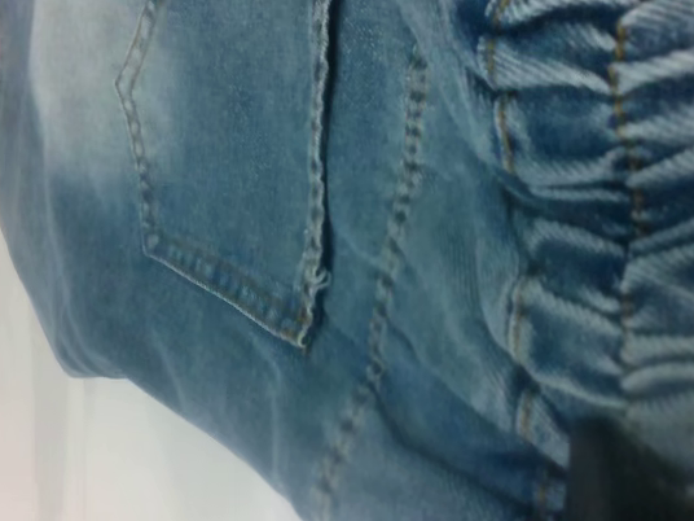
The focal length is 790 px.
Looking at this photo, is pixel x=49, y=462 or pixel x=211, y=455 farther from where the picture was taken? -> pixel x=49, y=462
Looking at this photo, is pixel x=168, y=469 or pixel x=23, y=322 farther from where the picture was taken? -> pixel x=23, y=322
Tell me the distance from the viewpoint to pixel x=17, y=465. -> 566 mm
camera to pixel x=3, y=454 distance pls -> 597 mm
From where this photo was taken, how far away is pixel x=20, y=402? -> 559 mm
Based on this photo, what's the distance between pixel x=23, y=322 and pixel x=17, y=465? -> 107 mm
